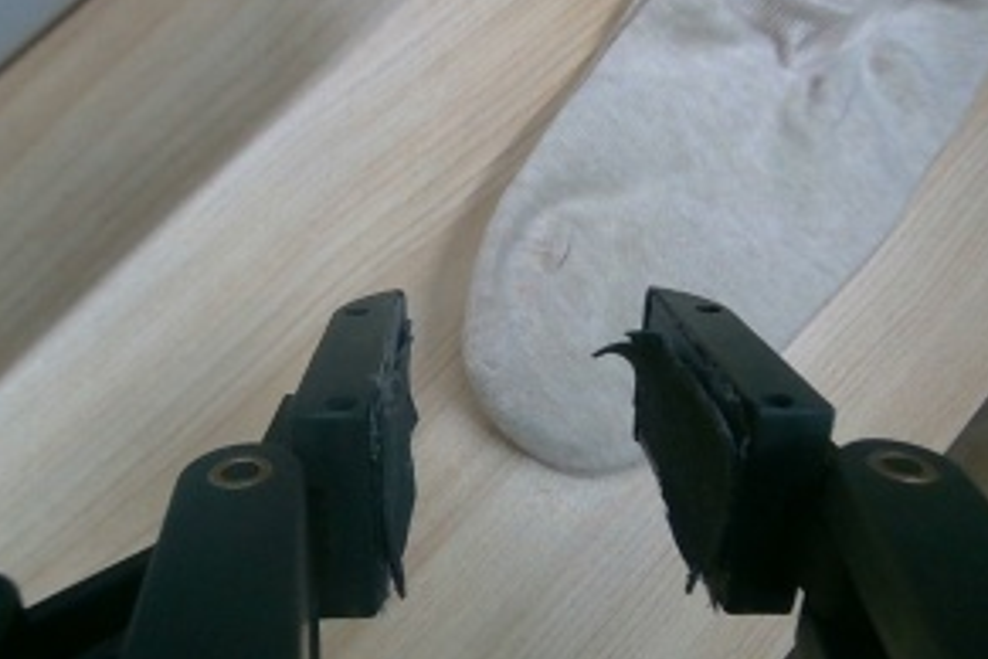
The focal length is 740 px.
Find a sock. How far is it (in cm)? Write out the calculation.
Position in the image: (758, 117)
Opposite edges: (589, 75), (858, 265)
Span in the image = sqrt((858 - 589)^2 + (265 - 75)^2) = 329 px
Actual span ≈ 8.6 cm
Distance = focal length * actual span / span in the image = 740 * 8.6 / 329 = 19.3 cm
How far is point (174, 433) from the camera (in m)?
0.157
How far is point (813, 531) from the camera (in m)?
0.080
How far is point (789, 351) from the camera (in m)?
0.187
